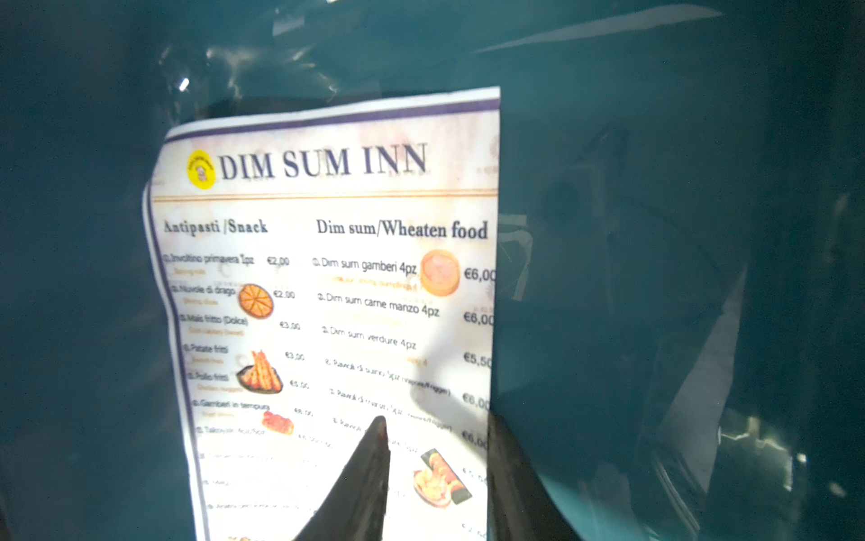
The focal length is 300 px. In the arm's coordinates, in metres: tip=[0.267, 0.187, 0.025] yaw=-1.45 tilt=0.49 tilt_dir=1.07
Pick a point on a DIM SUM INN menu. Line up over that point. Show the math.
DIM SUM INN menu: at (320, 220)
Going straight down, the gripper lands at: (437, 435)
Gap right in the image ≈ -0.035 m
Gap up in the image ≈ 0.063 m
Image right, in the arm's axes = (cos(yaw), sin(yaw)) = (cos(-1.45), sin(-1.45)) = (0.121, -0.993)
Image up, in the arm's axes = (-sin(yaw), cos(yaw)) = (0.993, 0.121)
Move = gap right × image right + gap up × image up = -0.035 × (0.121, -0.993) + 0.063 × (0.993, 0.121) = (0.058, 0.042) m
Target = tip + move = (0.267, 0.187) + (0.058, 0.042) = (0.325, 0.229) m
Length of the move = √(0.058² + 0.042²) = 0.072 m
Lined up before the move (within 0.02 m)? 0.072 ≥ 0.02, so no
